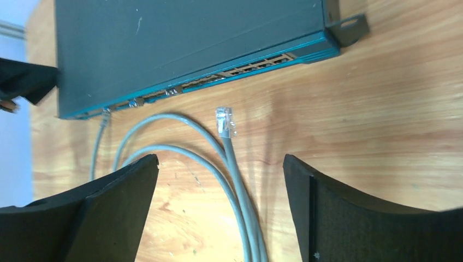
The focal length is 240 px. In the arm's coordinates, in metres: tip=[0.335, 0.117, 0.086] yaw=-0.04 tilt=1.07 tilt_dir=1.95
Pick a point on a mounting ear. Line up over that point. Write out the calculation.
Mounting ear: at (349, 27)
Going straight down, the gripper lands at: (269, 156)
Error right in the image ≈ 0.072 m
Error up in the image ≈ 0.078 m
Image right, in the arm's axes = (cos(yaw), sin(yaw)) = (cos(-0.04), sin(-0.04)) = (0.999, -0.040)
Image up, in the arm's axes = (-sin(yaw), cos(yaw)) = (0.040, 0.999)
Move = error right × image right + error up × image up = 0.072 × (0.999, -0.040) + 0.078 × (0.040, 0.999) = (0.075, 0.075) m
Goal = tip + move = (0.335, 0.117) + (0.075, 0.075) = (0.410, 0.192) m
Length of the move = √(0.075² + 0.075²) = 0.106 m
Already lined up (within 0.02 m)? 0.106 ≥ 0.02, so no
